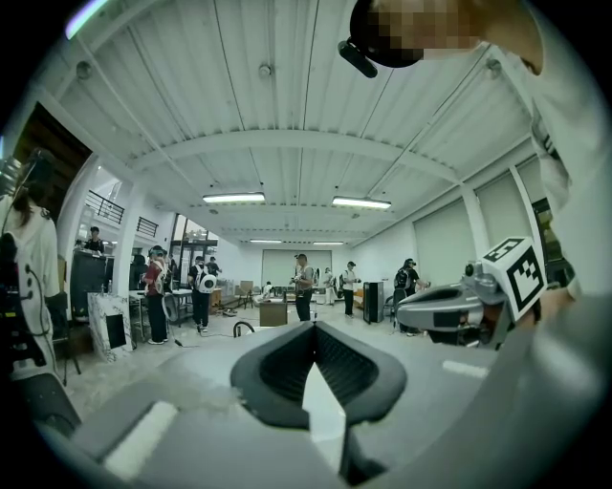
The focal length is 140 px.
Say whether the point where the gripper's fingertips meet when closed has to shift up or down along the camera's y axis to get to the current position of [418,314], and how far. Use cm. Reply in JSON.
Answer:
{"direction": "down", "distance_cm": 2.6}

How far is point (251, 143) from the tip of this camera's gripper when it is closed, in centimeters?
190.1

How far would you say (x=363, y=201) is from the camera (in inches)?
93.63

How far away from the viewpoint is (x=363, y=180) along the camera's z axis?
227.9 centimetres

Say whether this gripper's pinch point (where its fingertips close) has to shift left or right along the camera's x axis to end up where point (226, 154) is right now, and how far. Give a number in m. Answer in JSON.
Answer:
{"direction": "left", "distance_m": 1.192}

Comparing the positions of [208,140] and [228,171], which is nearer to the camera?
[208,140]

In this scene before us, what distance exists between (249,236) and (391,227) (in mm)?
4652

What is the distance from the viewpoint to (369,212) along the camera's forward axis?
10.774ft

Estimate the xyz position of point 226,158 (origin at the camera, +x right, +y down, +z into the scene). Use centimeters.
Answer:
(-122.3, -128.8, 172.2)

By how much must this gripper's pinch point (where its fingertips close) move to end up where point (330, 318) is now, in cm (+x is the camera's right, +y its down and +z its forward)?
(53.3, 192.8, 360.9)

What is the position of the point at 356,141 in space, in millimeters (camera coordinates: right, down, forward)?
(548, -1270, 1475)

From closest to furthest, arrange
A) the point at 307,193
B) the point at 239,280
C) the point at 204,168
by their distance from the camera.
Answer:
the point at 204,168 → the point at 307,193 → the point at 239,280

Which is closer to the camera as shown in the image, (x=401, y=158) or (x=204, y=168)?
(x=401, y=158)

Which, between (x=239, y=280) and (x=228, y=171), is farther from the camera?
(x=239, y=280)

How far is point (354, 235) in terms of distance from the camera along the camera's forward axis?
4.99 meters

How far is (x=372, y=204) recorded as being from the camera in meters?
2.46

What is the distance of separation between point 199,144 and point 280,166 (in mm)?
1165

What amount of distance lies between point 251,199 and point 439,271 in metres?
3.89

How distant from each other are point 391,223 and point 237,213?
164.08 inches

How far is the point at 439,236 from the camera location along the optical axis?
2.42 metres

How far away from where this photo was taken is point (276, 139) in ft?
4.59

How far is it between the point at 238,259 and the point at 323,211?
12.404 ft

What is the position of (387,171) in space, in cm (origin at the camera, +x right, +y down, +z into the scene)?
(108.5, -106.6, 176.2)

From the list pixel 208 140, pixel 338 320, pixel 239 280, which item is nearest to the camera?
pixel 208 140

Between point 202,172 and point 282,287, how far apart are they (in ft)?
13.84

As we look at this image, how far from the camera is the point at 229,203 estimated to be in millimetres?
3060

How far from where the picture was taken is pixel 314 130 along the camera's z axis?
1424mm
